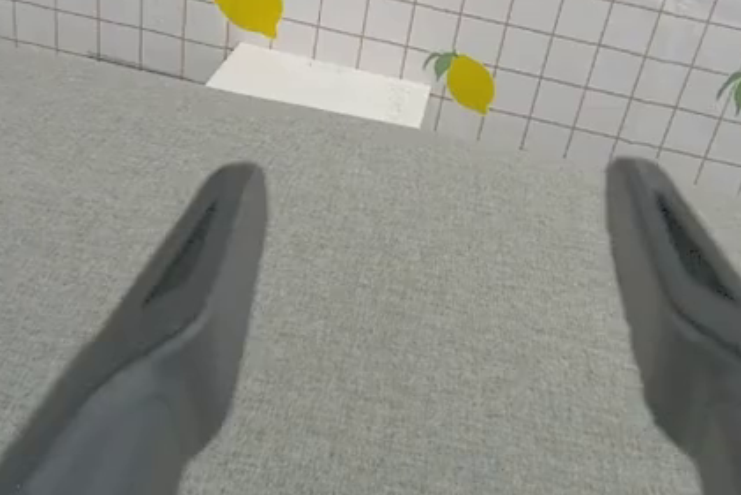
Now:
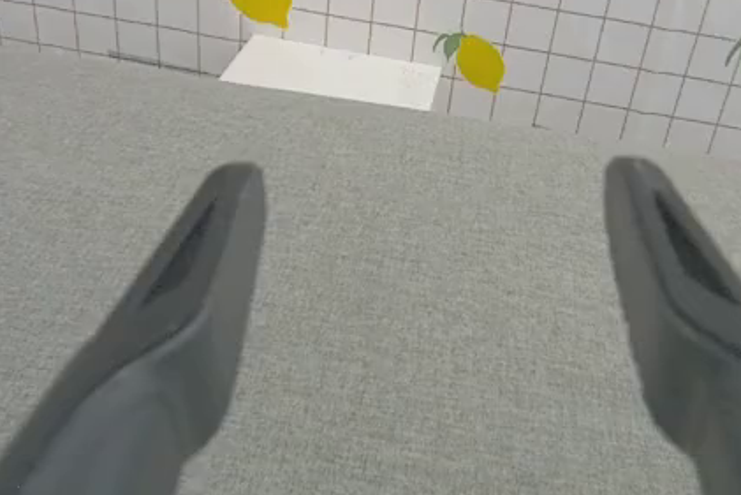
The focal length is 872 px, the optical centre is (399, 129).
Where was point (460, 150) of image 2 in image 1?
[476, 176]
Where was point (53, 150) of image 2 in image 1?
[51, 156]
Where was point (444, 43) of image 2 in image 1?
[435, 61]
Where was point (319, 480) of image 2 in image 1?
out of view
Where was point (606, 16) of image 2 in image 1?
[600, 44]
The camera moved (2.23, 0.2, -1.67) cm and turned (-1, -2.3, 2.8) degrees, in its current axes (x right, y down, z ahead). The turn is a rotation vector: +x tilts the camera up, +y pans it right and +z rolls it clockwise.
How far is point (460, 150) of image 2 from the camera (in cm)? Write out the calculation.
Match in image 1: (476, 176)
Lens distortion: small
Corrected for the turn = (476, 176) rotated by (1, 2.3, -2.8) degrees = (513, 156)
Shift in x = 513 - 460 = 53 px
Pixels from centre = 513 - 399 = 114 px
Depth = (focal length * move right - pixels from centre * move ahead) / shift = (872 * 2.23 - 114 * (-1.67)) / 53 = (1944.56 - (-190.38)) / 53 = 2134.94 / 53 = 40.3 cm
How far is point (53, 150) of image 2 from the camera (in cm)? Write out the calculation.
Match in image 1: (51, 156)
Lens distortion: small
Corrected for the turn = (51, 156) rotated by (1, 2.3, -2.8) degrees = (92, 156)
Shift in x = 92 - 53 = 39 px
Pixels from centre = 92 - 399 = -307 px
Depth = (focal length * move right - pixels from centre * move ahead) / shift = (872 * 2.23 - (-307) * (-1.67)) / 39 = (1944.56 - 512.69) / 39 = 1431.87 / 39 = 36.7 cm
